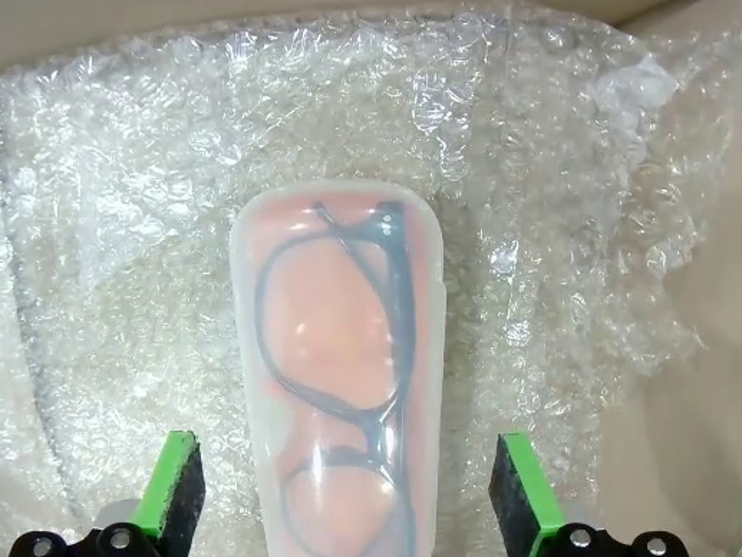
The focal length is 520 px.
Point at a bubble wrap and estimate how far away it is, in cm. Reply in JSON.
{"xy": [116, 218], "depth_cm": 16.8}
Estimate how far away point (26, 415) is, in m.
0.191
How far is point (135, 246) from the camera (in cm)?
17.1
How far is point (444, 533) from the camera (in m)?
0.197
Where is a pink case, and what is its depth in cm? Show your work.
Position in the image: (337, 419)
Edge pixels: (248, 408), (441, 396)
Size in the image = sqrt((441 - 248)**2 + (408 - 396)**2) = 193 px
True size ~ 6.6 cm
Distance = focal length * true size / size in the image = 520 * 6.6 / 193 = 17.8 cm
